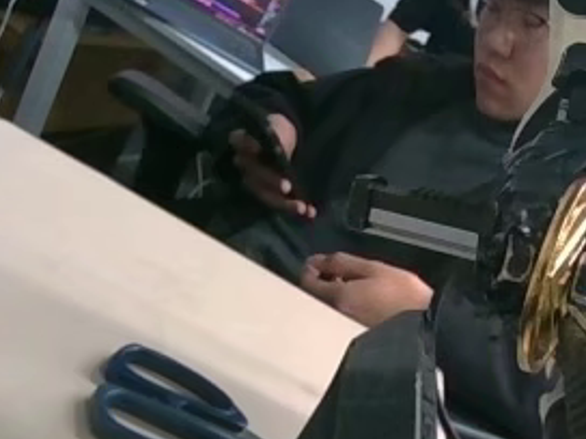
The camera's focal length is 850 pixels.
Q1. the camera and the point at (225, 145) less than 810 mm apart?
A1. No.

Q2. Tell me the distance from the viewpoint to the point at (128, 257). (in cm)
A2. Approximately 56.5 cm.

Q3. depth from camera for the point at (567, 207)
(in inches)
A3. Approximately 4.4 in.

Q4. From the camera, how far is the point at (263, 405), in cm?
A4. Approximately 48.0 cm.

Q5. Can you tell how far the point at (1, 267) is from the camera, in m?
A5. Approximately 0.476 m.

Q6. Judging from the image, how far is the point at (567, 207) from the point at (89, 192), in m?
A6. Approximately 0.549 m.

